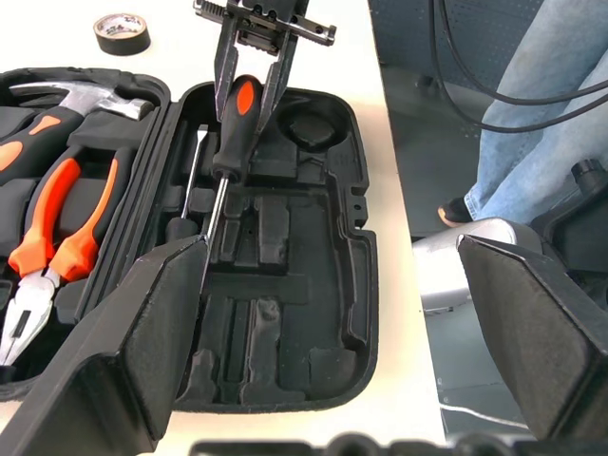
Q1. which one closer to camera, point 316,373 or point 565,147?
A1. Point 316,373.

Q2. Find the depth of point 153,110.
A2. 292 millimetres.

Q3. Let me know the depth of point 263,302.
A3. 210 millimetres.

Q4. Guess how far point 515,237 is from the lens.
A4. 387 millimetres.

